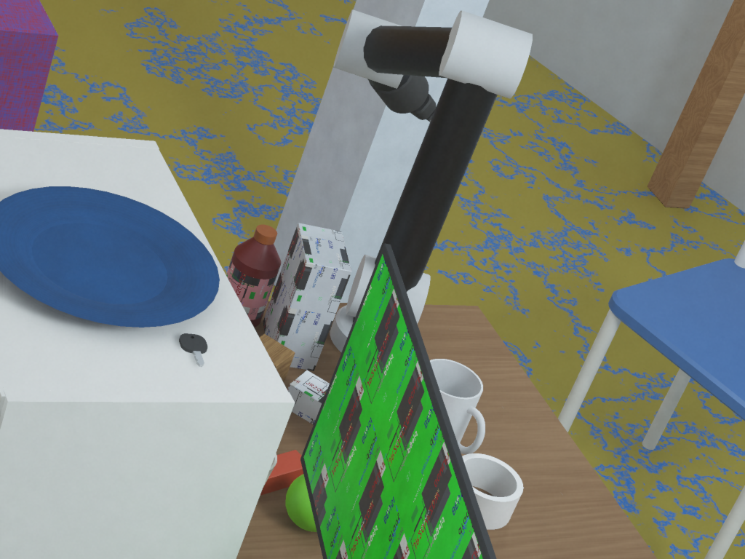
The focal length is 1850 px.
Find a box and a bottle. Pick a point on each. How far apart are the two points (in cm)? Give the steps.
Box: pixel (308, 292), depth ≈ 246.2 cm
Bottle: pixel (255, 271), depth ≈ 252.0 cm
Gap across the image ≈ 8.0 cm
Depth gap = 252.0 − 246.2 = 5.8 cm
Distance = √(gap across the image² + depth gap²) = √(8.0² + 5.8²) = 9.9 cm
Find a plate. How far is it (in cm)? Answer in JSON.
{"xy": [104, 257], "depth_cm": 174.0}
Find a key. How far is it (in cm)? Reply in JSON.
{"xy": [194, 346], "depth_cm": 166.8}
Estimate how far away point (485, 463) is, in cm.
241.7
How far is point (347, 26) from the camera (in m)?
2.63
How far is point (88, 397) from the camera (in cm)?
156.2
